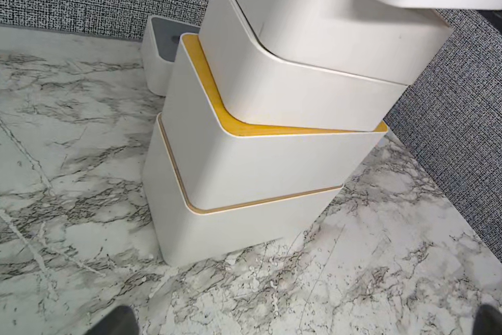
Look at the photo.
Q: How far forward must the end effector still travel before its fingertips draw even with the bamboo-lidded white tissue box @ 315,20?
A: roughly 16.6 centimeters
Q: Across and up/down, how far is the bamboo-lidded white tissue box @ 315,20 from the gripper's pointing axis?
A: right: 1.2 centimeters and up: 4.5 centimeters
